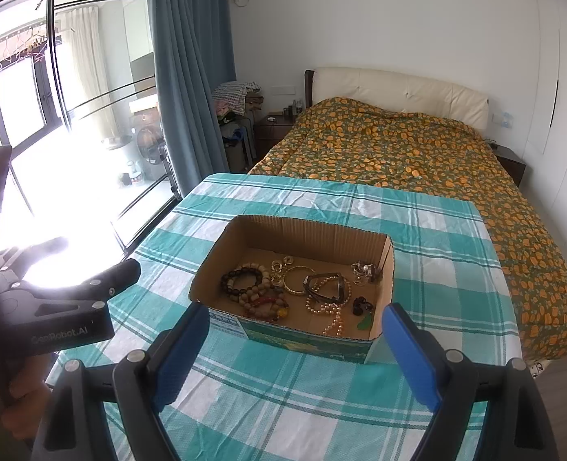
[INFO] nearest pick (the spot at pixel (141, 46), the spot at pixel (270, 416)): spot at pixel (270, 416)
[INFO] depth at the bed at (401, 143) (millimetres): 1605
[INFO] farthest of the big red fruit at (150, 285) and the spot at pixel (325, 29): No big red fruit visible.
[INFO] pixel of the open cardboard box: (213, 262)
